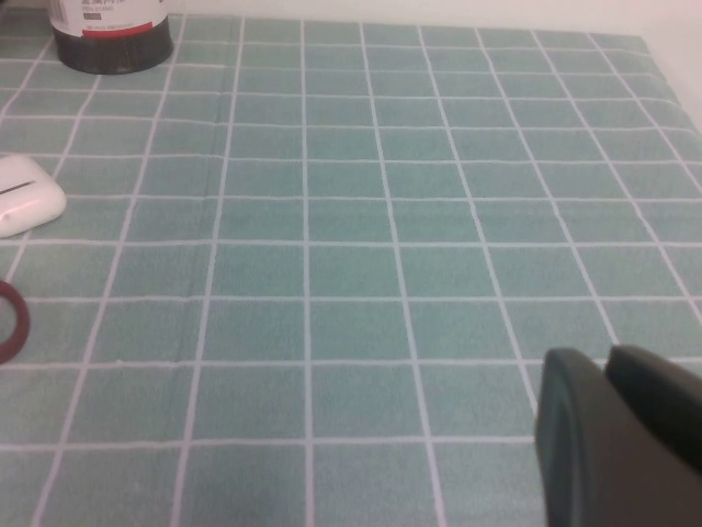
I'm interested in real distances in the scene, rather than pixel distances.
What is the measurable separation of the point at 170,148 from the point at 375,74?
0.168 m

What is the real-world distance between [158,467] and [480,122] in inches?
12.08

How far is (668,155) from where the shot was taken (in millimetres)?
429

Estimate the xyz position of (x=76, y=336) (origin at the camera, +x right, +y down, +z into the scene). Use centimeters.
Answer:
(-11.6, 2.9, 29.0)

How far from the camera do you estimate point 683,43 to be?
573 mm

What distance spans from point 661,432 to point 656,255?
301 mm

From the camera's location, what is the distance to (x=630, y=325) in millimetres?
317

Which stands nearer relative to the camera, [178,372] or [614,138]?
[178,372]

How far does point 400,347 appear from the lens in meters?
0.297

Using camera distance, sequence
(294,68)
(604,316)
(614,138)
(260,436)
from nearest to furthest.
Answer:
(260,436)
(604,316)
(614,138)
(294,68)

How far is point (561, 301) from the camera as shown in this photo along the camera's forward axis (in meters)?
0.326

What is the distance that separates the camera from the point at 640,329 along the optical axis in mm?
315

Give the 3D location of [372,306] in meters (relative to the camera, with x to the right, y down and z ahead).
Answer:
(0.015, 0.017, 0.314)

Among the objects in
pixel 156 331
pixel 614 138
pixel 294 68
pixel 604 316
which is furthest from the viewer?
pixel 294 68

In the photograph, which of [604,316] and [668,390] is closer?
[668,390]

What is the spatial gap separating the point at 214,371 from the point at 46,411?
2.60 inches

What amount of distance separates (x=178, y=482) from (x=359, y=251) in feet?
0.487

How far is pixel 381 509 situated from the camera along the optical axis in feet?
0.792

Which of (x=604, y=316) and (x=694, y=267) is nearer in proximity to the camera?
(x=604, y=316)

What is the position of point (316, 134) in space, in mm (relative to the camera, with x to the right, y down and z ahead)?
(-16, -87, 420)

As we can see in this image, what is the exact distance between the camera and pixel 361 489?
247 millimetres

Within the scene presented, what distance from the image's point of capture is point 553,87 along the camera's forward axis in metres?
0.485

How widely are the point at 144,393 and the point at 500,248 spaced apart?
194mm
